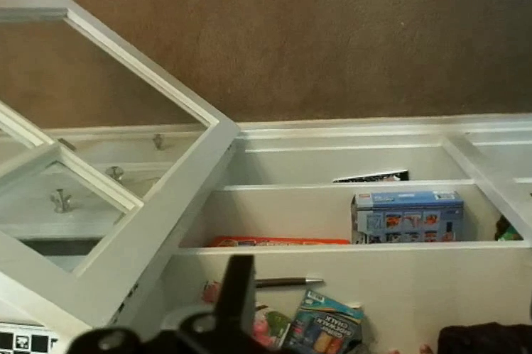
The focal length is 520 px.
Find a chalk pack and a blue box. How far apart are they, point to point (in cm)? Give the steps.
Chalk pack: pixel (325, 327), depth ≈ 74.5 cm
Blue box: pixel (408, 217), depth ≈ 93.8 cm
Gap in the image plane ≈ 22.6 cm
Depth gap = 93.8 - 74.5 = 19.3 cm
Straight-line distance = √(gap in the image plane² + depth gap²) = √(22.6² + 19.3²) = 29.7 cm
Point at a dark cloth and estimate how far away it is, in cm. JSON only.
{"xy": [494, 343], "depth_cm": 71.4}
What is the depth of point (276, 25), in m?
1.261
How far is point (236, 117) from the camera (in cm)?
137.4
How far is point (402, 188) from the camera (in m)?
0.983
